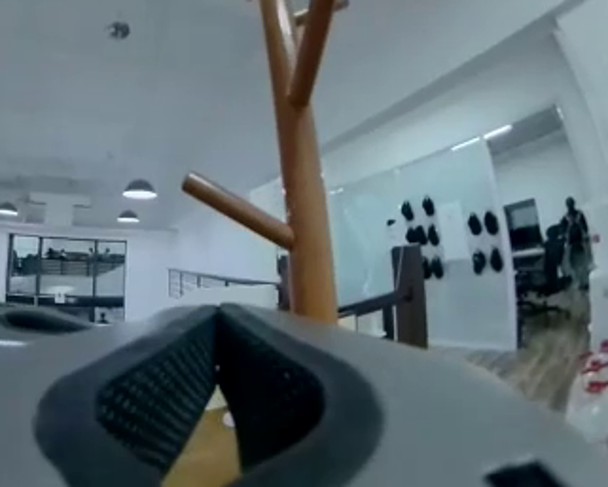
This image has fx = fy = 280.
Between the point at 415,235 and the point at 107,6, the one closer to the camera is the point at 107,6.
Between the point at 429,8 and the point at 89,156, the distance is 17.9 feet.
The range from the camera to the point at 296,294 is 0.7 feet.
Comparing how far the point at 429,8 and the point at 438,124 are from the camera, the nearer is the point at 429,8.
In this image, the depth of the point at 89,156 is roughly 13.3 feet.
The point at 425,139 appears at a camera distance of 12.0 feet.
